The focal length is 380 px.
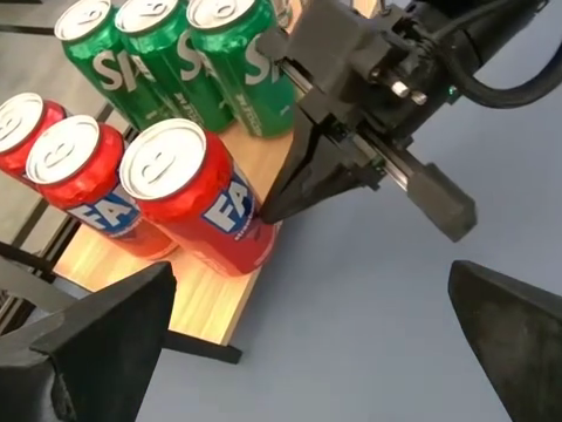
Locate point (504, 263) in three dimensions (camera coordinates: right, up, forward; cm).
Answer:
(17.4, -4.1, 29.6)

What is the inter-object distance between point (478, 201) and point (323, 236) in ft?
0.447

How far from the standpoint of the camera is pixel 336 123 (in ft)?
0.751

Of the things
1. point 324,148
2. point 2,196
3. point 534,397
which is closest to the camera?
point 534,397

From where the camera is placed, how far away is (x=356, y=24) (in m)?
0.163

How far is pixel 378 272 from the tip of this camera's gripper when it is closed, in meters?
0.226

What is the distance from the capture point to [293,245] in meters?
0.355

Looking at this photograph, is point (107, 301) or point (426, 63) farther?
point (426, 63)

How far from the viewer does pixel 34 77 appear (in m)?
2.125

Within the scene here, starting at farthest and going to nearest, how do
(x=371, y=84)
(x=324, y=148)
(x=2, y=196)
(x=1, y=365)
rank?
(x=2, y=196)
(x=324, y=148)
(x=371, y=84)
(x=1, y=365)

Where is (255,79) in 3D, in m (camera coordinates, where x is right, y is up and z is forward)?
(-0.018, 0.094, 0.272)

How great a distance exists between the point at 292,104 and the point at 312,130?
0.080 metres

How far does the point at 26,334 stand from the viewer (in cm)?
6.5

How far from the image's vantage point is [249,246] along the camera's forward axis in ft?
0.837

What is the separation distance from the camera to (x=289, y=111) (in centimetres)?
30.4

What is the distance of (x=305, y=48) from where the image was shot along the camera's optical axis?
0.600 feet

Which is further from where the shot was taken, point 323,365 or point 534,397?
point 323,365

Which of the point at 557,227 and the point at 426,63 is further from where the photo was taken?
the point at 557,227

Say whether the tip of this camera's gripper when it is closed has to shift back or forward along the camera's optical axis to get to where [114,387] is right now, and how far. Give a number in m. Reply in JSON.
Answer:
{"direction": "back", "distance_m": 0.034}

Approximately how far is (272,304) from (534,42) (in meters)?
0.372

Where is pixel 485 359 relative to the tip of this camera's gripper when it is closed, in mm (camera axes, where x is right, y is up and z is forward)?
(40, -16, -18)

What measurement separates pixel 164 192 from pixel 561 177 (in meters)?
0.318

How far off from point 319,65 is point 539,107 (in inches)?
11.26

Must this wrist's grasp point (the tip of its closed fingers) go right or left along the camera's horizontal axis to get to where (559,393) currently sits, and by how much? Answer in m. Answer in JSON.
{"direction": "right", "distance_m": 0.043}

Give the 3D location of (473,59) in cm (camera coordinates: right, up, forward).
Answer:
(10.3, 8.1, 20.3)

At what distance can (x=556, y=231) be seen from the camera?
0.296 meters

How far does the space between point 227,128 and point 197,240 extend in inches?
5.79
